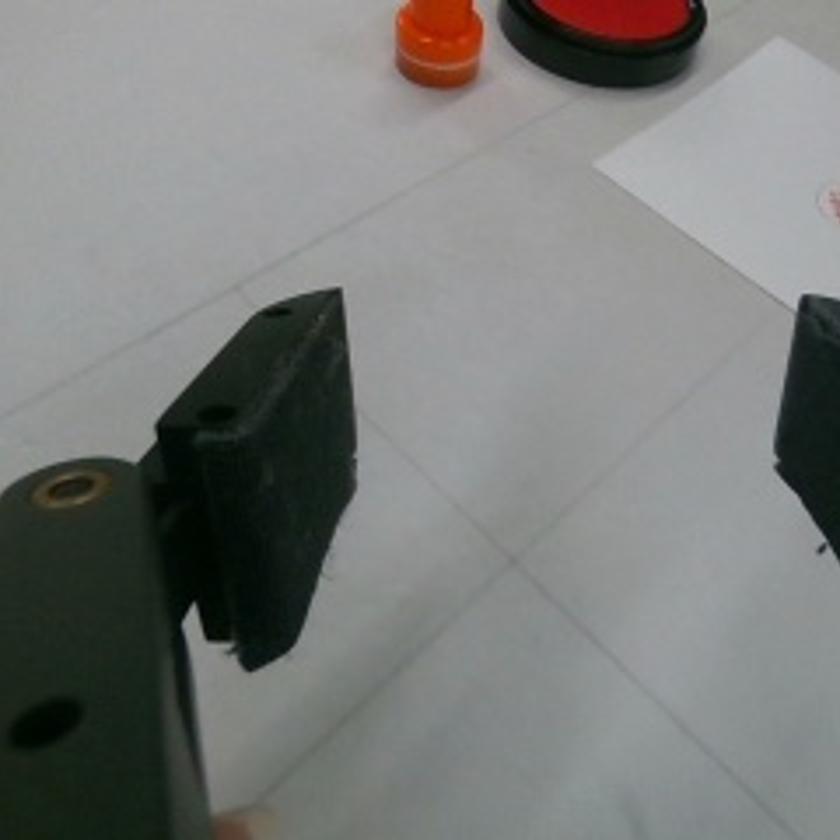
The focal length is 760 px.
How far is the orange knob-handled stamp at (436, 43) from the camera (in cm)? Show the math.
Physical span ≈ 2.5 cm
Edges: (397, 43), (481, 43)
Span in the image = 481 - 397 = 84 px
Depth = focal length × physical span / span in the image = 760 × 2.5 / 84 = 22.6 cm
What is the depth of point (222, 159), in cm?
19.7
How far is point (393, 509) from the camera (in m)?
0.15
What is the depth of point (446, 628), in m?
0.14
